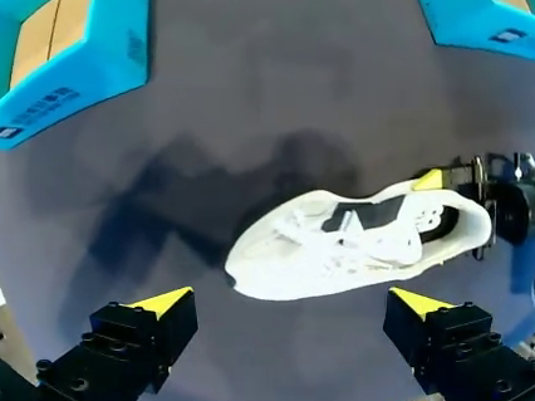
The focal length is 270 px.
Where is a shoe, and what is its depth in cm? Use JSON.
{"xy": [324, 243], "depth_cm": 25.4}
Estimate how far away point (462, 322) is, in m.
0.062
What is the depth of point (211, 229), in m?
0.317
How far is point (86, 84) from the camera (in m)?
0.223
